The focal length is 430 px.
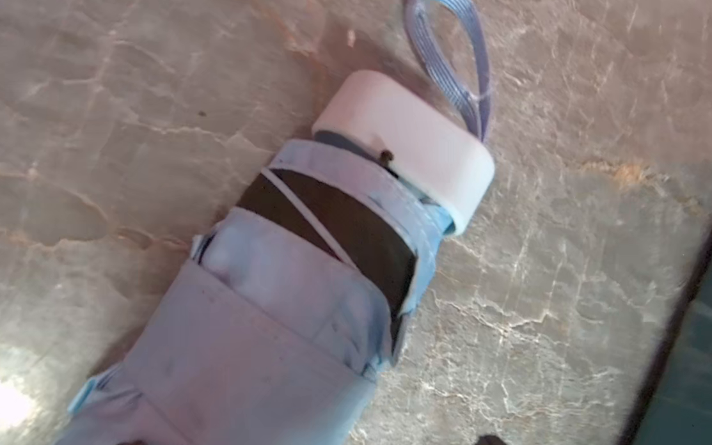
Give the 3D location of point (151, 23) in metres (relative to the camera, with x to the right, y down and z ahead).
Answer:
(-0.063, -0.057, 0.125)

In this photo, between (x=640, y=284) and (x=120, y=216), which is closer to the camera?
(x=120, y=216)

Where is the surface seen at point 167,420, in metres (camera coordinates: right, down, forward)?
(-0.043, 0.042, 0.093)

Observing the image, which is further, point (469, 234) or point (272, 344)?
point (469, 234)

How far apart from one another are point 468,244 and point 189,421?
120 mm

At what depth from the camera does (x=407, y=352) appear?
0.17 metres

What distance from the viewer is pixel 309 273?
0.10 m

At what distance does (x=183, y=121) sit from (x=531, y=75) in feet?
0.46

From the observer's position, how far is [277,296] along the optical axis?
101 mm

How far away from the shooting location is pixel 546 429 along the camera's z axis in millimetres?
197

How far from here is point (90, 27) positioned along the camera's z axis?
0.386ft

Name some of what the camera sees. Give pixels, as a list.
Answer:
- light-blue folded umbrella [262,354]

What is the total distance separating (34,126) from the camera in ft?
0.37

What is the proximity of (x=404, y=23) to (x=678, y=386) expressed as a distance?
7.57 inches

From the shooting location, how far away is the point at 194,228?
132 millimetres

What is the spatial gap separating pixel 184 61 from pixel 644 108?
0.20 m

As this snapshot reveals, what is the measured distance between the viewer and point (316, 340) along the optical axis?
0.333 ft

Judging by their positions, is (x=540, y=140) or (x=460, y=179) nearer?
(x=460, y=179)
